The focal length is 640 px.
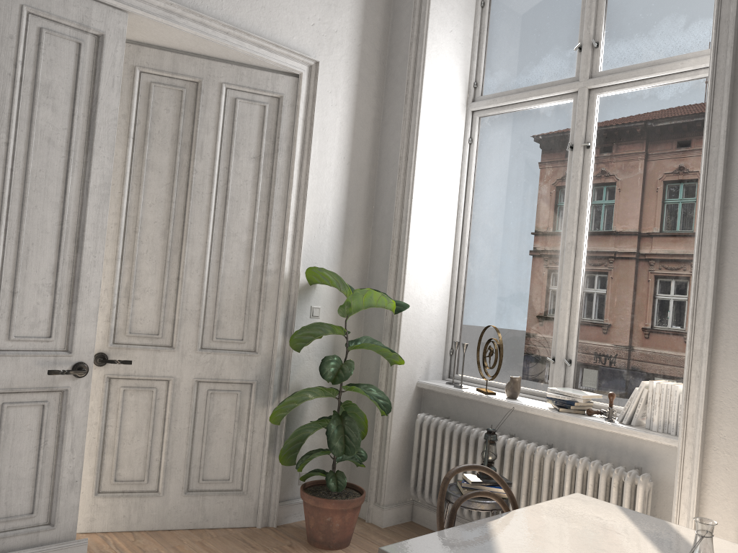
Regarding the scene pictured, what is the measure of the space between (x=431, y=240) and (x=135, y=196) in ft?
6.20

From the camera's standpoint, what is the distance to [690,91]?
3427 mm

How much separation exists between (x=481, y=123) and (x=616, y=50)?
101cm

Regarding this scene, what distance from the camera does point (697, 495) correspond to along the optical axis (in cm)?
274

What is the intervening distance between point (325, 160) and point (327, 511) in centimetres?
216

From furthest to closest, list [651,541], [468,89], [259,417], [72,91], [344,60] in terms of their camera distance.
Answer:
[468,89]
[344,60]
[259,417]
[72,91]
[651,541]

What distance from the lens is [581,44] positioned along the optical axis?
3907 millimetres

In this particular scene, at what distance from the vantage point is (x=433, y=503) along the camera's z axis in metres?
3.98

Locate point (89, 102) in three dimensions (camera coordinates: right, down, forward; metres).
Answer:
(-1.39, -0.89, 3.18)

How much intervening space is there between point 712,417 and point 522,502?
116 cm

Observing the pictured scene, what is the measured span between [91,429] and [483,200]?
2.84m

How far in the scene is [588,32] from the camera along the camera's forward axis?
12.6 ft

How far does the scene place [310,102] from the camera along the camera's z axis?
4.01 meters

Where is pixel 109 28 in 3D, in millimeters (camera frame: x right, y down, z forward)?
(-1304, -1274, 3207)

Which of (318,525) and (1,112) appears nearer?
(1,112)

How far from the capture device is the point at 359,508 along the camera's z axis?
12.3 ft

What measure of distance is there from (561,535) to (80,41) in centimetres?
304

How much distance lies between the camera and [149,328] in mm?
3732

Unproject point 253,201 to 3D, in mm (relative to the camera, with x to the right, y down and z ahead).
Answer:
(-710, -492, 3922)

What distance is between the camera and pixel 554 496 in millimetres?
3363

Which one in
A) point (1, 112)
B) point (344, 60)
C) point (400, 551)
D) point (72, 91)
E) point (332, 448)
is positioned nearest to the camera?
point (400, 551)

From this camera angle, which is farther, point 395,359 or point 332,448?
point 395,359

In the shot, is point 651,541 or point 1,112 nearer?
point 651,541
